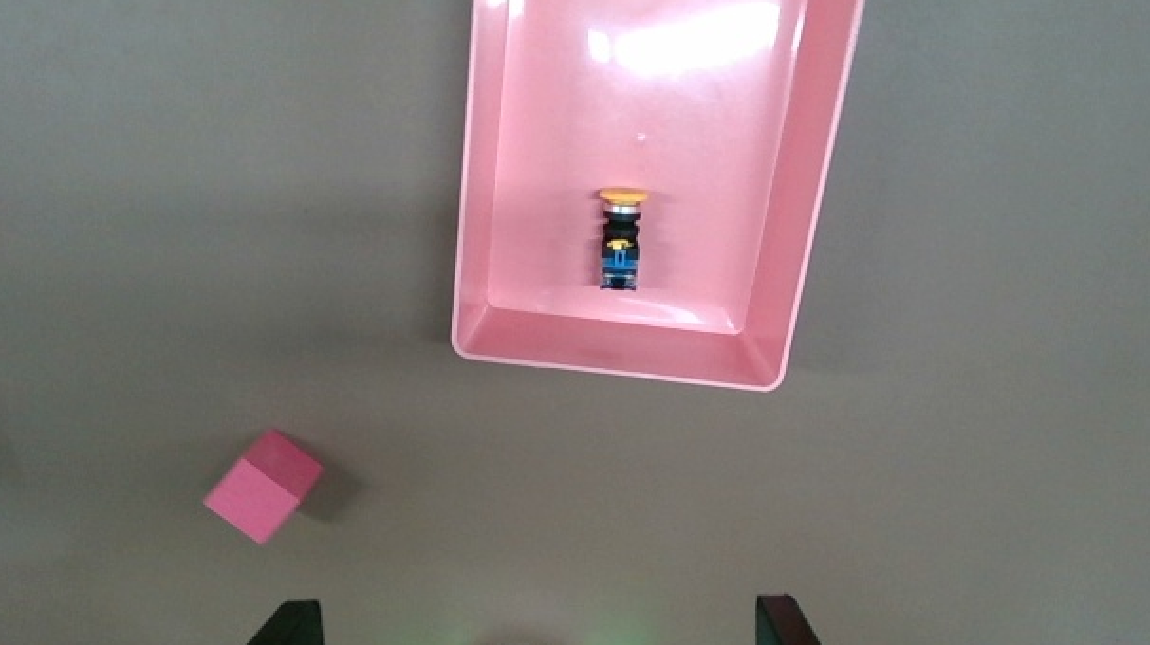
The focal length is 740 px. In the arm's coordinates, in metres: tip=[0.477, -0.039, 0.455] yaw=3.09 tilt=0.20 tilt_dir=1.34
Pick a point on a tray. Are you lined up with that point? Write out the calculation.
Tray: at (475, 128)
Spot straight below the gripper: (588, 241)
Offset right in the image ≈ -0.076 m
Offset up in the image ≈ 0.092 m
Image right, in the arm's axes = (cos(yaw), sin(yaw)) = (cos(3.09), sin(3.09)) = (-0.999, 0.052)
Image up, in the arm's axes = (-sin(yaw), cos(yaw)) = (-0.052, -0.999)
Move = offset right × image right + offset up × image up = -0.076 × (-0.999, 0.052) + 0.092 × (-0.052, -0.999) = (0.071, -0.096) m
Goal = tip + move = (0.477, -0.039) + (0.071, -0.096) = (0.548, -0.135) m
Length of the move = √(0.071² + (-0.096)²) = 0.119 m
Lined up (within 0.02 m)? 0.119 ≥ 0.02, so no
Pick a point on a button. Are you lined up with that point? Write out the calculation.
Button: at (619, 238)
Spot straight below the gripper: (588, 241)
Offset right in the image ≈ 0.025 m
Offset up in the image ≈ 0.009 m
Image right, in the arm's axes = (cos(yaw), sin(yaw)) = (cos(3.09), sin(3.09)) = (-0.999, 0.052)
Image up, in the arm's axes = (-sin(yaw), cos(yaw)) = (-0.052, -0.999)
Move = offset right × image right + offset up × image up = 0.025 × (-0.999, 0.052) + 0.009 × (-0.052, -0.999) = (-0.025, -0.008) m
Goal = tip + move = (0.477, -0.039) + (-0.025, -0.008) = (0.452, -0.047) m
Length of the move = √((-0.025)² + (-0.008)²) = 0.026 m
Lined up (within 0.02 m)? 0.026 ≥ 0.02, so no
